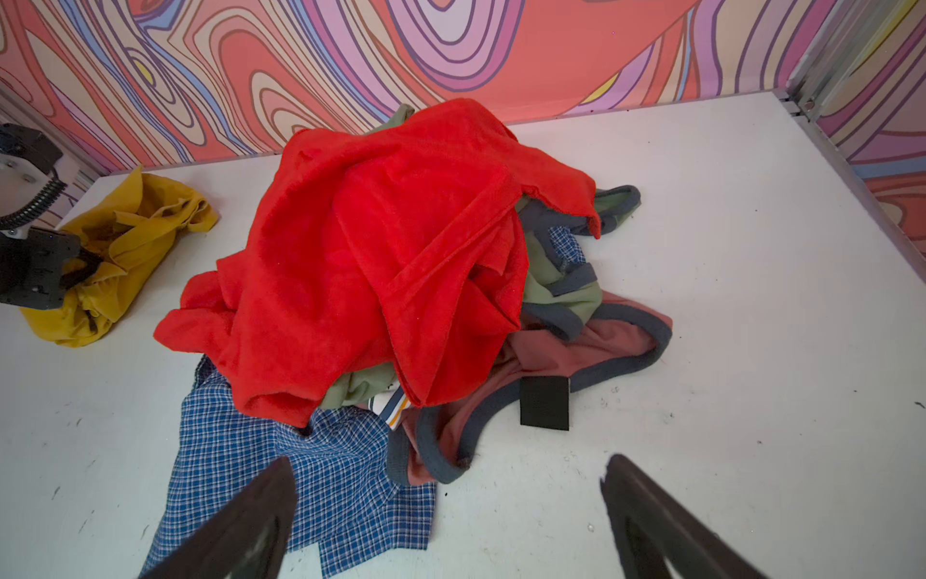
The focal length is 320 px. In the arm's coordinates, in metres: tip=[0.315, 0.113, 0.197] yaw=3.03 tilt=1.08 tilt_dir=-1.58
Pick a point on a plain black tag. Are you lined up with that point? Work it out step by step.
Plain black tag: at (545, 391)
Where the gripper would land if lowered vertically: (488, 505)
Error right in the picture ≈ 0.052 m
Error up in the picture ≈ 0.070 m
Picture right, in the arm's axes = (cos(yaw), sin(yaw)) = (cos(3.03), sin(3.03)) = (-0.994, 0.111)
Picture up, in the arm's axes = (-sin(yaw), cos(yaw)) = (-0.111, -0.994)
Move = error right · picture right + error up · picture up = 0.052 · (-0.994, 0.111) + 0.070 · (-0.111, -0.994) = (-0.059, -0.064) m
Target = tip + move = (0.315, 0.113) + (-0.059, -0.064) = (0.256, 0.049) m
Distance to move = √((-0.059)² + (-0.064)²) = 0.087 m
Lined up (within 0.02 m)? 0.087 ≥ 0.02, so no
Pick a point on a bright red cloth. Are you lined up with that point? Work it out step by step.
Bright red cloth: at (377, 270)
Where the gripper would land if lowered vertically: (488, 505)
Error right in the picture ≈ -0.048 m
Error up in the picture ≈ 0.108 m
Picture right, in the arm's axes = (cos(yaw), sin(yaw)) = (cos(3.03), sin(3.03)) = (-0.994, 0.111)
Picture up, in the arm's axes = (-sin(yaw), cos(yaw)) = (-0.111, -0.994)
Move = error right · picture right + error up · picture up = -0.048 · (-0.994, 0.111) + 0.108 · (-0.111, -0.994) = (0.036, -0.113) m
Target = tip + move = (0.315, 0.113) + (0.036, -0.113) = (0.351, 0.000) m
Distance to move = √(0.036² + (-0.113)²) = 0.119 m
Lined up (within 0.02 m)? 0.119 ≥ 0.02, so no
